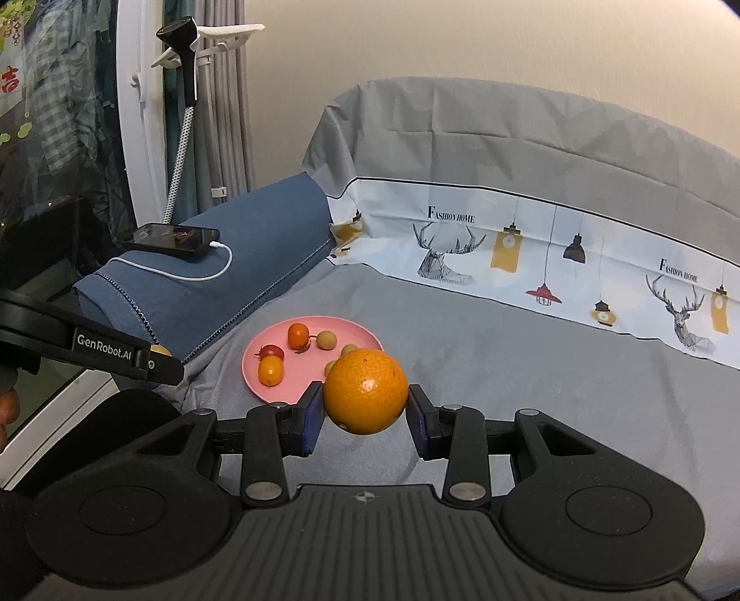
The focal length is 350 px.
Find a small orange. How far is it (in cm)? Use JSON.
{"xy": [271, 370], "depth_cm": 43.6}
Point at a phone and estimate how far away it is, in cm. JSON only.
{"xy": [175, 241], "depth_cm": 45.0}
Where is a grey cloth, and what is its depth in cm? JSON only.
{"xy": [589, 393], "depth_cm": 42.7}
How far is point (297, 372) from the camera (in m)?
0.47
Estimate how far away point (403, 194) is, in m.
0.79
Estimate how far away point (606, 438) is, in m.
0.35
